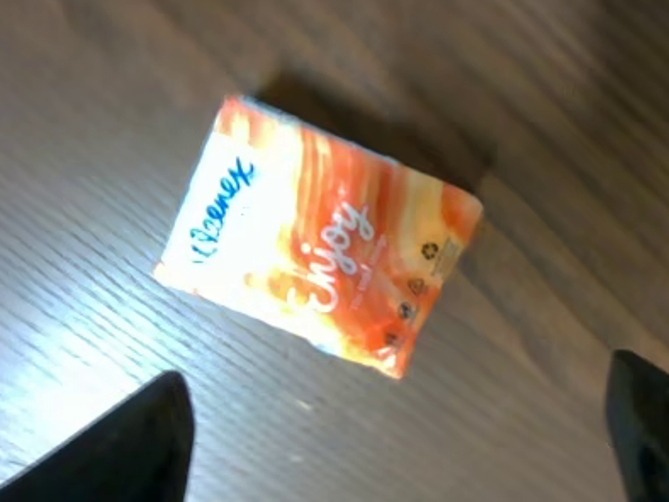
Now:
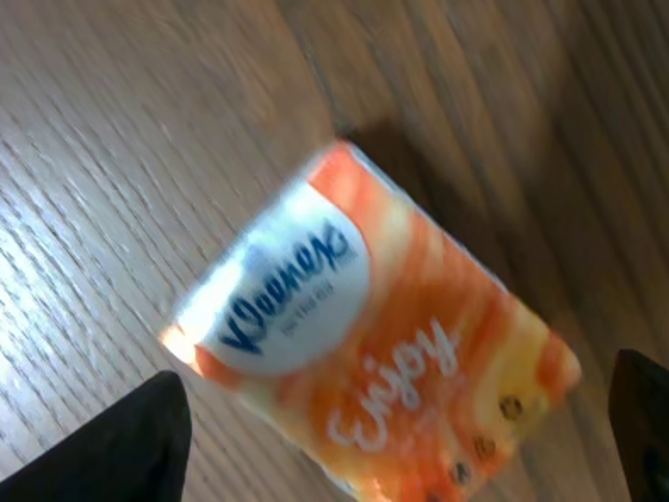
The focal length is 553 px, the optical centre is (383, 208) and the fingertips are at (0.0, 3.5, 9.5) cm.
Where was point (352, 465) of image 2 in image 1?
[319, 326]
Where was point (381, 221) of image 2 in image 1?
[274, 141]
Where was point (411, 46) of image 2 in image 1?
[279, 12]
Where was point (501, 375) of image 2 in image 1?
[414, 228]
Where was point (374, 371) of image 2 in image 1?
[311, 252]
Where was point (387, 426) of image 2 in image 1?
[337, 290]
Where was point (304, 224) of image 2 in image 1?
[222, 163]
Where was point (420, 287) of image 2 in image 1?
[319, 180]
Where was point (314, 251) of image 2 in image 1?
[233, 179]
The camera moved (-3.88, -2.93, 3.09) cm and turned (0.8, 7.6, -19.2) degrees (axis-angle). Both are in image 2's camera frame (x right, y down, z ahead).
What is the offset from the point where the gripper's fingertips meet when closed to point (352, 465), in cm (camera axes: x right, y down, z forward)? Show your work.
Match in image 1: (319, 326)
Lens distortion: small
Corrected for the turn = (319, 326) rotated by (-0.8, -7.6, 19.2) degrees = (206, 297)
Disparity in y = 297 - 465 = -168 px
Pixels from centre = 297 - 208 = 89 px
Depth = (focal length * move down - pixels from centre * move ahead) / disparity = (553 * (-2.93) - 89 * 3.09) / (-168) = (-1620.29 - 275.01) / (-168) = -1895.3 / (-168) = 11.3 cm
Right of the camera = (x - centre x) * depth / focal length = (352 - 383) * 11.3 / 553 = -0.6 cm
Down from the camera = (y - centre y) * depth / focal length = (465 - 208) * 11.3 / 553 = 5.3 cm
Offset = (right, down, depth) - fingertips = (-0.6, 5.3, 11.3) - (0.0, 3.5, 9.5) = (-0.6, 1.8, 1.8) cm
Between the fingers? no
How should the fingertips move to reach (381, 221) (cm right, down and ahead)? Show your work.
Match in image 1: (274, 141)
Lens distortion: small
Corrected for the turn = (274, 141) rotated by (-0.8, -7.6, 19.2) degrees = (225, 101)
Disparity in x = 225 - 381 = -156 px
Pixels from centre = 225 - 383 = -158 px
Depth = (focal length * move right - pixels from centre * move ahead) / disparity = (553 * (-3.88) - (-158) * 3.09) / (-156) = (-2145.64 - (-488.22)) / (-156) = -1657.42 / (-156) = 10.6 cm
Right of the camera = (x - centre x) * depth / focal length = (381 - 383) * 10.6 / 553 = 0.0 cm
Down from the camera = (y - centre y) * depth / focal length = (221 - 208) * 10.6 / 553 = 0.2 cm
Offset = (right, down, depth) - fingertips = (0.0, 0.2, 10.6) - (0.0, 3.5, 9.5) = (0.0, -3.3, 1.1) cm
Between the fingers? no
